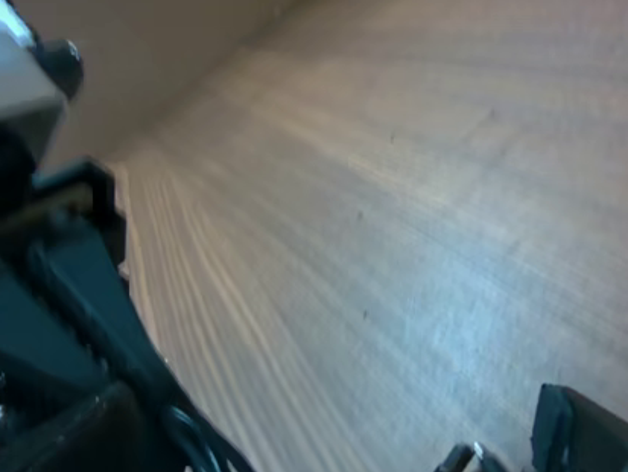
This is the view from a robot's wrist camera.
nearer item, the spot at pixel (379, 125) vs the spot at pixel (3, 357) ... spot at pixel (3, 357)
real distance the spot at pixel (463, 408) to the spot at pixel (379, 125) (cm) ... 27.5
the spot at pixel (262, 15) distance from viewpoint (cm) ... 85.0
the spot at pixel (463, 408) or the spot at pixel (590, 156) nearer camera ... spot at pixel (463, 408)
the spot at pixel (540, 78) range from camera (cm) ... 35.9
